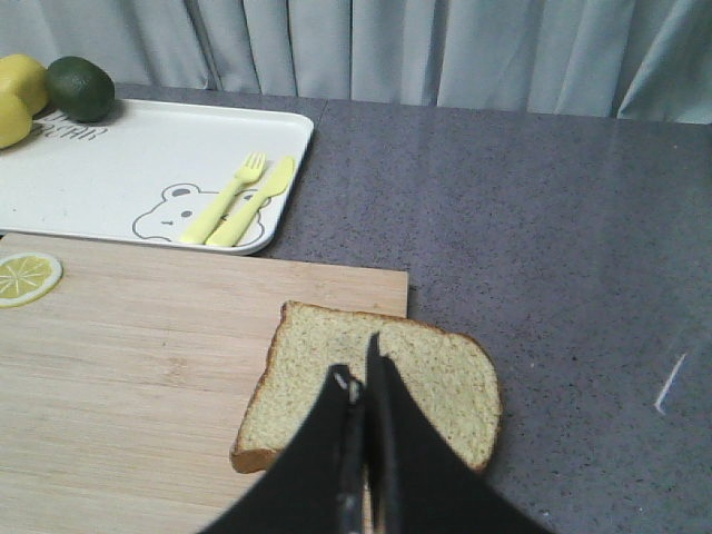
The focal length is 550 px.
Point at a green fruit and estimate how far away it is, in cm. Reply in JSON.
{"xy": [80, 88], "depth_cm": 59.9}
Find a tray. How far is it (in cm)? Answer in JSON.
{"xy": [129, 177], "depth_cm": 55.2}
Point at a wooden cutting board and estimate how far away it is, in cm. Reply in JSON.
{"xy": [131, 367], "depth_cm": 35.0}
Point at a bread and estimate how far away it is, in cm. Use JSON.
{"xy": [446, 369], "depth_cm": 33.6}
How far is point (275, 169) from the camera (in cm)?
56.7
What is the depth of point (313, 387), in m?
0.32
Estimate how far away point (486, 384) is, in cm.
33.0
